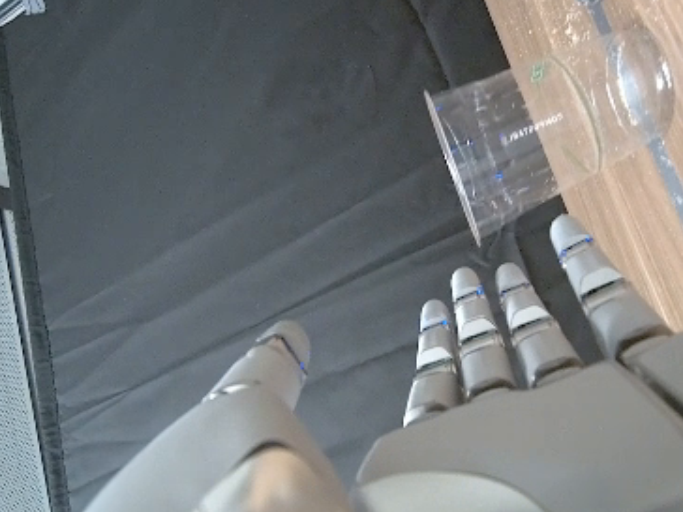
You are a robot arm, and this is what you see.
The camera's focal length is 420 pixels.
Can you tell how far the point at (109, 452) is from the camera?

0.688 m

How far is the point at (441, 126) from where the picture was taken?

0.230 m

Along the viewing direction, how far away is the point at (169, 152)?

0.761 m

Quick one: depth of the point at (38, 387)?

0.771 m

